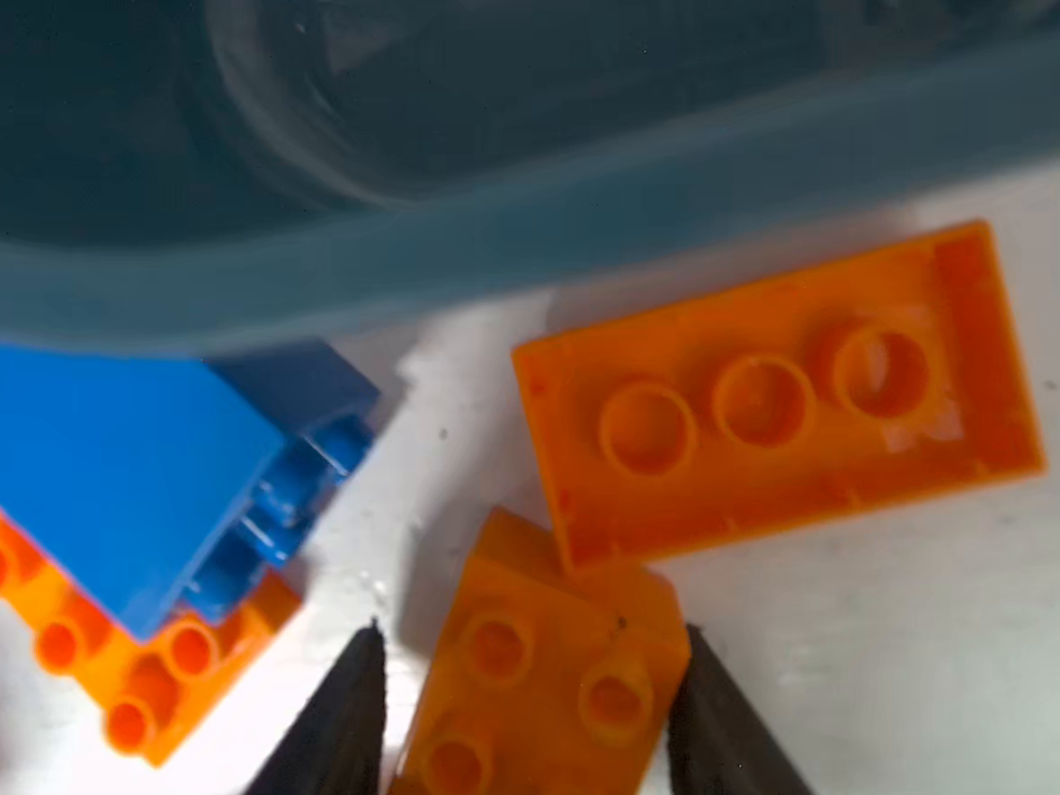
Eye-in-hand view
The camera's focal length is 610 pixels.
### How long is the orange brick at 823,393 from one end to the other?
I make the orange brick at 823,393 about 6.4 centimeters.

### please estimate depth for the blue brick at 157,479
Approximately 7.3 centimeters.

